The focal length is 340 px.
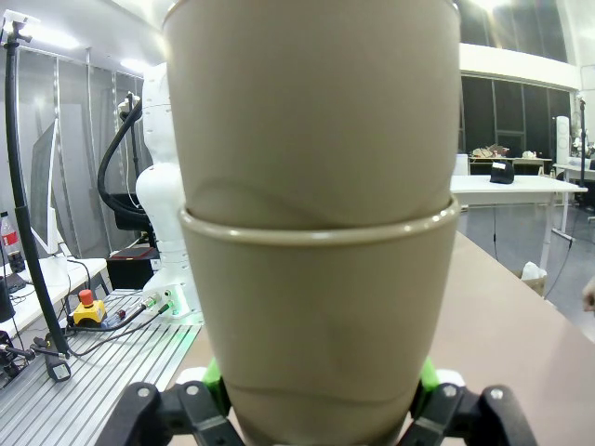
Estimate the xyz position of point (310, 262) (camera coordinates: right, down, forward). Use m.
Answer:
(0.003, 0.005, 0.064)

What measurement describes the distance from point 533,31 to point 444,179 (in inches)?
254.03

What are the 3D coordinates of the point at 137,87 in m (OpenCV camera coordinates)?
(-2.519, -2.306, 4.480)

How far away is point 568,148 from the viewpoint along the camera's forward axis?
13.849 feet

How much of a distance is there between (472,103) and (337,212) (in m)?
6.256

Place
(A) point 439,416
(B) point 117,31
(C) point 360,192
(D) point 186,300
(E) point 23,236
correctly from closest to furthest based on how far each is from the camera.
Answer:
(C) point 360,192 < (A) point 439,416 < (E) point 23,236 < (D) point 186,300 < (B) point 117,31

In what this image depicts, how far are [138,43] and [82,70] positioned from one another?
796mm

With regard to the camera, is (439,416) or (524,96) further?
(524,96)

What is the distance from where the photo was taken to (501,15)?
391.0cm

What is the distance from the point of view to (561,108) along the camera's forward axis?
4.486 meters

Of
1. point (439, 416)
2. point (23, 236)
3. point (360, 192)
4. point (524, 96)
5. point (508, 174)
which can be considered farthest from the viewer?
point (524, 96)

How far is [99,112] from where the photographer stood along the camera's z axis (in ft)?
11.992

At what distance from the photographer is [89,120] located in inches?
136.38

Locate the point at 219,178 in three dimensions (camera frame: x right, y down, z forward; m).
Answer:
(-0.015, -0.011, 0.064)

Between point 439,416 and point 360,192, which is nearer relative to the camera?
point 360,192

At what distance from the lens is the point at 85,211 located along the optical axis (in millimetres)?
3539

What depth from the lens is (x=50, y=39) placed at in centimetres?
237.6

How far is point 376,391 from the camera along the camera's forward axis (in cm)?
8.2

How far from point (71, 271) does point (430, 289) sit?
3.590 feet

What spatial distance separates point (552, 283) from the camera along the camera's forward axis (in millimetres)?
2313

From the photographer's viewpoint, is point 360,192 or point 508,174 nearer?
point 360,192

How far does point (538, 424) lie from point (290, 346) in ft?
1.168

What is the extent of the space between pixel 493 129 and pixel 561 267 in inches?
136.34
